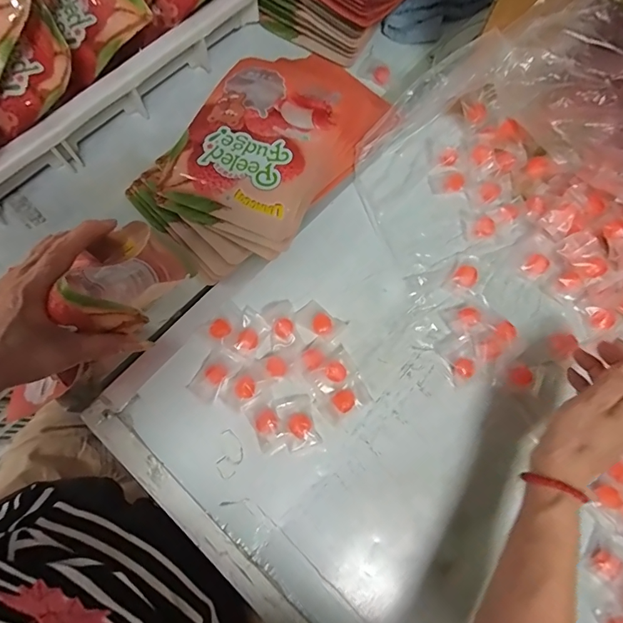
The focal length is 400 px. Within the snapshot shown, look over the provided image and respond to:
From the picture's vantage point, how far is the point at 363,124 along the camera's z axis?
0.470 meters

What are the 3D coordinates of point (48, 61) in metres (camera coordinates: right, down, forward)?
(-0.255, -0.242, 0.392)

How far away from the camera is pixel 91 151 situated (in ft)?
1.600

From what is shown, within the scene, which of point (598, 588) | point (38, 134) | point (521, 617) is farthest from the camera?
point (38, 134)

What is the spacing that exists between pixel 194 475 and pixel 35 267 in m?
0.227

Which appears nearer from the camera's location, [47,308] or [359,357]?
[47,308]

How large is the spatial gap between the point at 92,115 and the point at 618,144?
54.6cm

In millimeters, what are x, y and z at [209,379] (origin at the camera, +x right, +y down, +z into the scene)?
(-100, 67, 394)

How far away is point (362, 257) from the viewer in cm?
44.5

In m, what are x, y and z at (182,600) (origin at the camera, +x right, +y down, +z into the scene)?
(-0.105, 0.236, 0.331)

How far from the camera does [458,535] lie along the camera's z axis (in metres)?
0.375

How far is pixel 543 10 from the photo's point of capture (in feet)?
1.241

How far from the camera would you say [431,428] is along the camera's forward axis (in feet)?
1.306

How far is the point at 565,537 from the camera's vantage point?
0.288 meters

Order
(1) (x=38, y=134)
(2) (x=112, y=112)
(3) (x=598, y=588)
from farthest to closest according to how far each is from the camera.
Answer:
(2) (x=112, y=112)
(1) (x=38, y=134)
(3) (x=598, y=588)

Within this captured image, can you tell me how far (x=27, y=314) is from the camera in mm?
272

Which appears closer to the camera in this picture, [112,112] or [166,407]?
[166,407]

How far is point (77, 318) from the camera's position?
0.281 meters

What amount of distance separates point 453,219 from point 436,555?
1.127 ft

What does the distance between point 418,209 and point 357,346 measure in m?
0.177

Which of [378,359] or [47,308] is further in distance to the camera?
[378,359]

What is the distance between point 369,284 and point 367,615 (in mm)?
308

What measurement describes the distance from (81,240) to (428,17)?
0.532 metres
